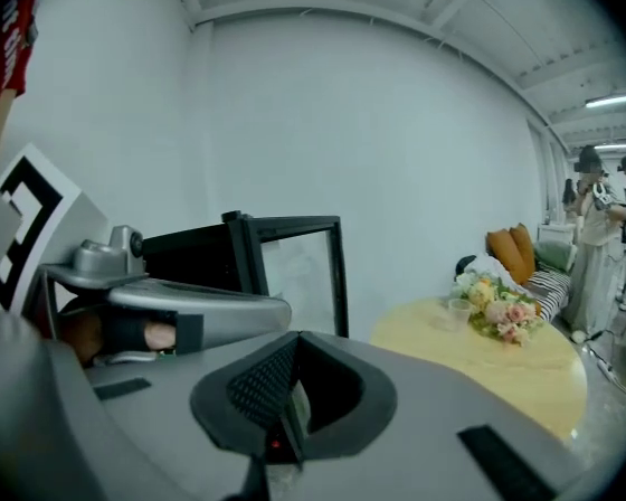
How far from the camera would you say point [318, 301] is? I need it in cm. 53
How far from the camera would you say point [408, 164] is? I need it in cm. 90
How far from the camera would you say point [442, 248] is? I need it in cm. 102
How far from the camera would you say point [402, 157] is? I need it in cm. 89
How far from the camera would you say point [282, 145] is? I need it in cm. 80
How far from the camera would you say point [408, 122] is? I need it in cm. 86
